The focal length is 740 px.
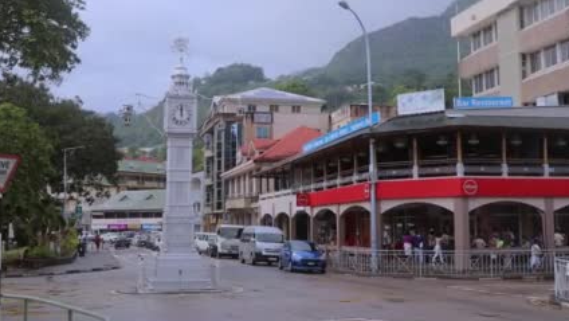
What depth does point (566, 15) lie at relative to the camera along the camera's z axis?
155ft

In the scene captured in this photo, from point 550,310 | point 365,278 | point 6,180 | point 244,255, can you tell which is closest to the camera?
point 6,180

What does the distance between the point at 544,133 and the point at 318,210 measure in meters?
16.2

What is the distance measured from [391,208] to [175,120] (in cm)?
1506

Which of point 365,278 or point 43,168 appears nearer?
point 365,278

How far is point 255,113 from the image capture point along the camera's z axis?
7587cm

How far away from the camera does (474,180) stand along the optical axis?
33.7 m

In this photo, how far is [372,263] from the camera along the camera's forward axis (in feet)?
110

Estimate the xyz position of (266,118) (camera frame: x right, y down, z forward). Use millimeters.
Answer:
(-1858, -4269, 76026)

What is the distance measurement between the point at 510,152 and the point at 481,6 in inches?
939

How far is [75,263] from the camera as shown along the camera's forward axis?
46698mm

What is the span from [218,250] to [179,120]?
26.3 metres

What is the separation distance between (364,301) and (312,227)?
28.0 meters

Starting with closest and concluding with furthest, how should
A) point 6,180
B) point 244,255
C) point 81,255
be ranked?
1. point 6,180
2. point 244,255
3. point 81,255

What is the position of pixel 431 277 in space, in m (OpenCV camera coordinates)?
(6.24, 4.95, 31.73)

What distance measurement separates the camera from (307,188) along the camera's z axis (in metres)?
50.6

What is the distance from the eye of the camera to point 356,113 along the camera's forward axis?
6582cm

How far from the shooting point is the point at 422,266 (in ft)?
106

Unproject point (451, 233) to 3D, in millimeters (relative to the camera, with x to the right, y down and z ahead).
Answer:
(8565, 3711, 38276)

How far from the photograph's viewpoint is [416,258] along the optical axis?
1291 inches

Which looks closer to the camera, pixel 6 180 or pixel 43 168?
pixel 6 180

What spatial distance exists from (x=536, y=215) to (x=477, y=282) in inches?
362

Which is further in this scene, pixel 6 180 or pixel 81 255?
pixel 81 255
